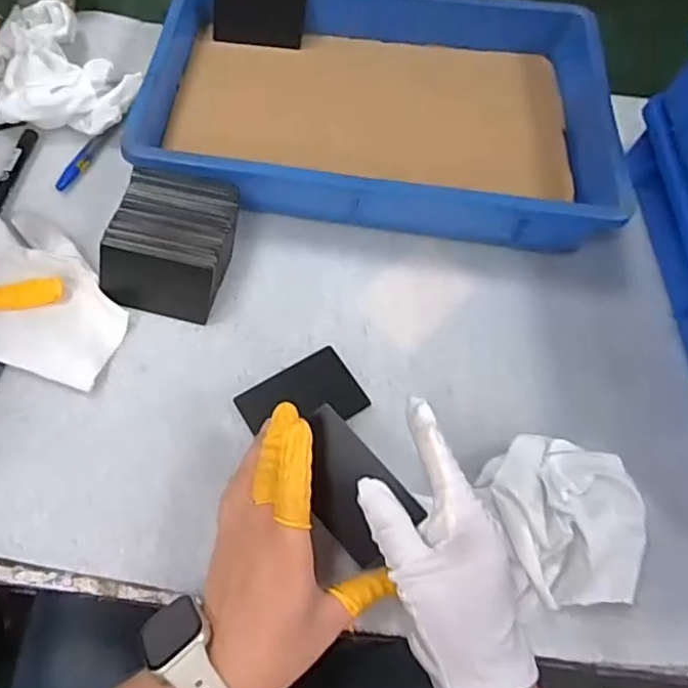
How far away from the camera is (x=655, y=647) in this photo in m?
0.425

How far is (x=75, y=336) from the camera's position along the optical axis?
41.8 centimetres

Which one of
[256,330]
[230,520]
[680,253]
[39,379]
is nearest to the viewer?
[230,520]

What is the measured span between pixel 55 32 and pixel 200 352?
33.0 cm

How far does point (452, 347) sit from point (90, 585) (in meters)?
0.297

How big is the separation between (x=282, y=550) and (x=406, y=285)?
0.237 metres

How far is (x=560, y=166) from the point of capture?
53.0cm

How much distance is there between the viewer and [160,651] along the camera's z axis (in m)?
0.325

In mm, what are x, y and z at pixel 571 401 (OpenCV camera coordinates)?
(151, 38, 481)

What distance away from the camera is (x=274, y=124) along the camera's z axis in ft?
1.670

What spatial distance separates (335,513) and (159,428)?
0.430 ft

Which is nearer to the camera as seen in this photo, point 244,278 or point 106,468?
point 106,468

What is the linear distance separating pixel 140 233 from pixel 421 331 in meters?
0.221

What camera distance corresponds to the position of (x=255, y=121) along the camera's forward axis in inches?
19.98

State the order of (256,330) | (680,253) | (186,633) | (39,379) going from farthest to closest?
(680,253) > (256,330) > (39,379) > (186,633)

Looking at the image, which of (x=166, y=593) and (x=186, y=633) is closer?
(x=186, y=633)

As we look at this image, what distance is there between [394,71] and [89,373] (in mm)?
361

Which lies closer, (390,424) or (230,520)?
(230,520)

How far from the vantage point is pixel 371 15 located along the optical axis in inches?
22.01

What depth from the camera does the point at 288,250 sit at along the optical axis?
0.487m

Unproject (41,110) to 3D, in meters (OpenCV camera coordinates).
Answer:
(-0.253, -0.195, 0.457)

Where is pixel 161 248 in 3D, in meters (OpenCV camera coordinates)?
(-0.133, -0.069, 0.418)

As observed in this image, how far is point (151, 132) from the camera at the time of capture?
0.465 meters
